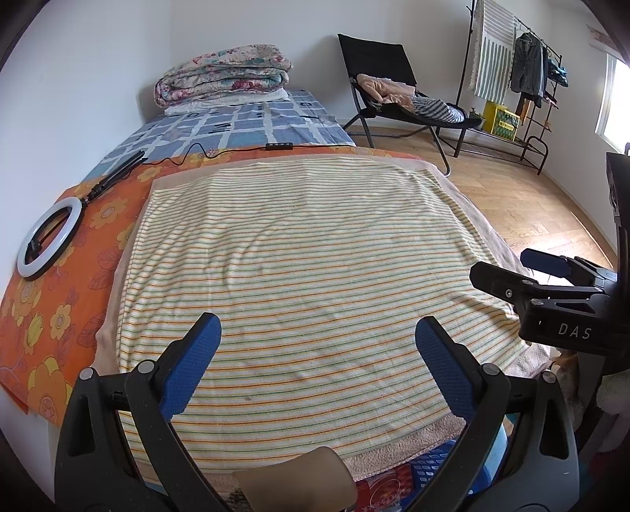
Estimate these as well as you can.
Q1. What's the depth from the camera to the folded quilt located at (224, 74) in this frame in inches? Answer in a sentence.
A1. It's 36.9 inches away.

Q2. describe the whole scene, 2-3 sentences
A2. A cream cloth with thin colored stripes lies spread over an orange floral cover, with a ring light on the left and a folded floral quilt on the blue bedding behind it. At the back of the room there's a black folding chair with fabric on it and a dark rack with clothes hanging, next to a window. Black gripper parts with blue pads come in from the bottom and right.

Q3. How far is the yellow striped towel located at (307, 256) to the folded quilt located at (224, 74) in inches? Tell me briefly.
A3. Roughly 46.7 inches.

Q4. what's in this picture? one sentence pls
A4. A striped cloth is spread flat on a bed in a bedroom, with black robot grippers reaching in from the bottom and right edges.

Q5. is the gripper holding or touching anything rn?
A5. Nothing that I can see.

